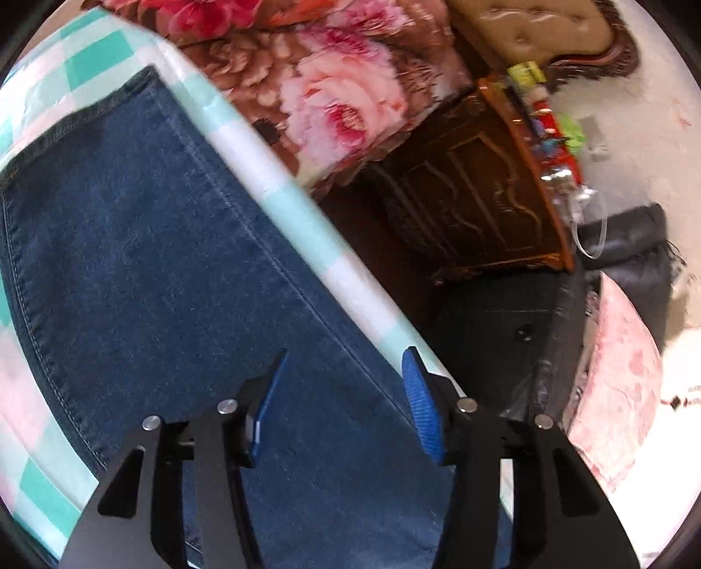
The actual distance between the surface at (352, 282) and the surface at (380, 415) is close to 9.4 centimetres.
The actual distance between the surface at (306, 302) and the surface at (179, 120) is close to 14.9 centimetres.
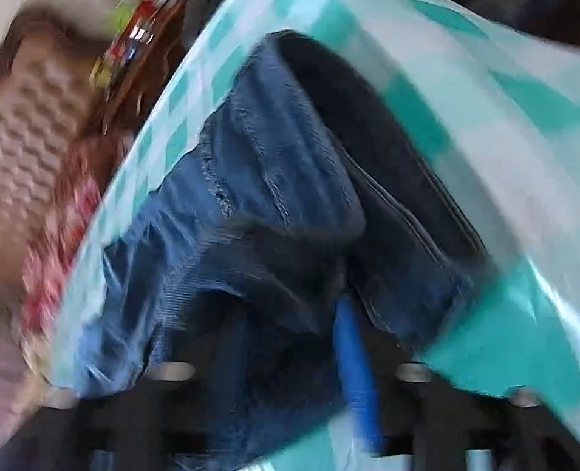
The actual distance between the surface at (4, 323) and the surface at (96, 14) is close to 261.3 centimetres.
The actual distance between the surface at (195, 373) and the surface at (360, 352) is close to 4.0 centimetres.
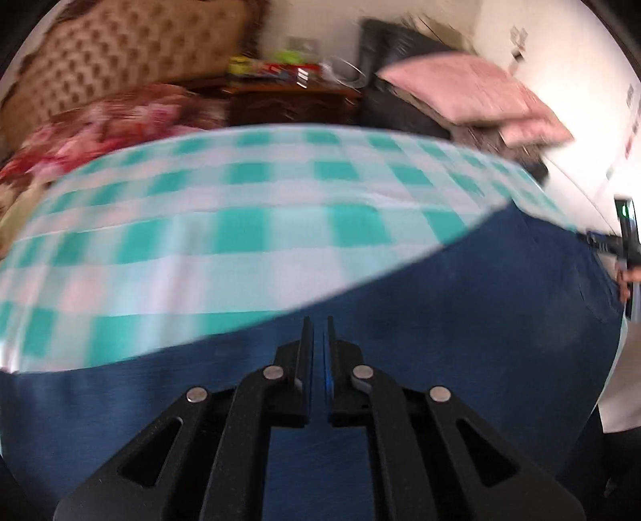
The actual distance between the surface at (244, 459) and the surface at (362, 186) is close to 29.1 centimetres.
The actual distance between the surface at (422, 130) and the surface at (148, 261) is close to 74.3 centimetres.
